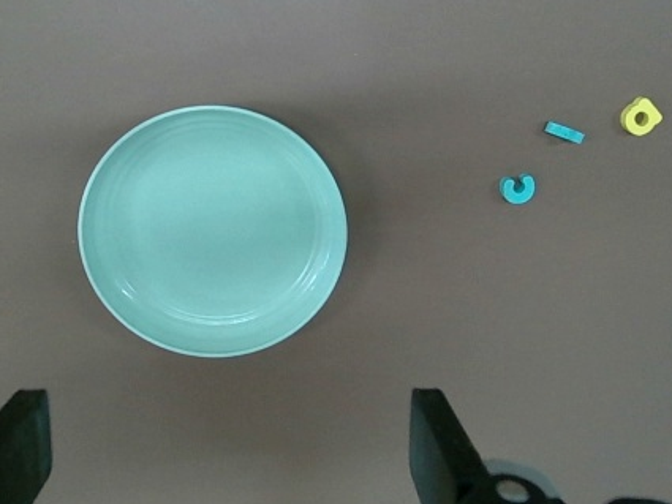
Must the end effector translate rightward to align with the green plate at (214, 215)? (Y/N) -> N
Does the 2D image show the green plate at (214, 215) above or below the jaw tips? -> above
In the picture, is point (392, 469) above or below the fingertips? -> below
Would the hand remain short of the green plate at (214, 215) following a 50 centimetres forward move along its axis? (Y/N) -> N
